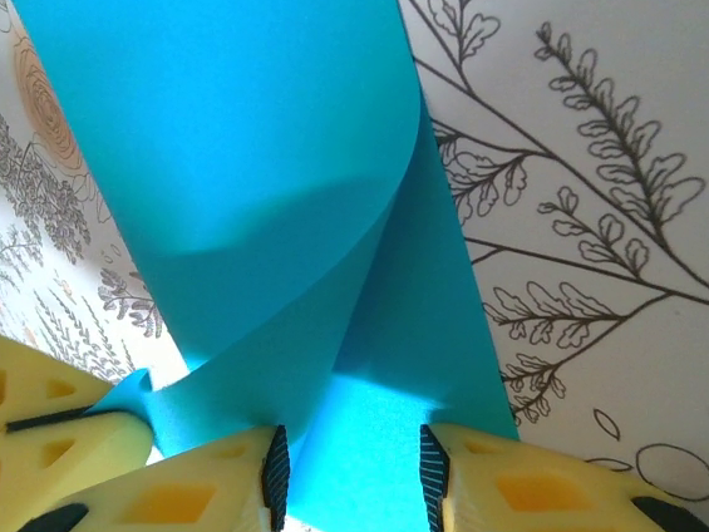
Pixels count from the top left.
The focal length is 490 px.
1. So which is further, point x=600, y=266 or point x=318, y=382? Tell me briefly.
point x=318, y=382
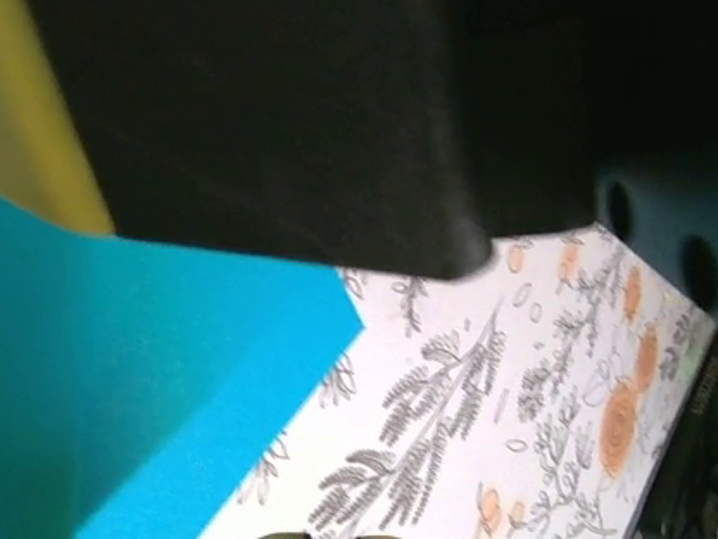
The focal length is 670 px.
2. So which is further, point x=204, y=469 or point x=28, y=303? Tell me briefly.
point x=204, y=469
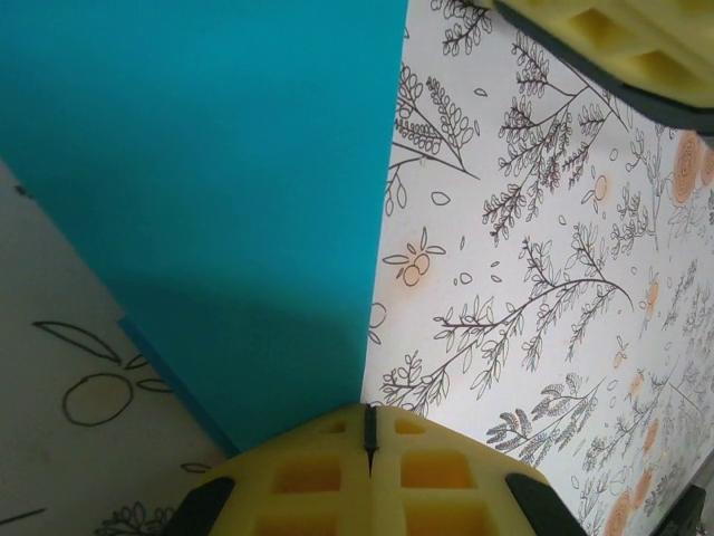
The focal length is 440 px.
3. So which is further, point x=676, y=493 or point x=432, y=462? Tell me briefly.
point x=676, y=493
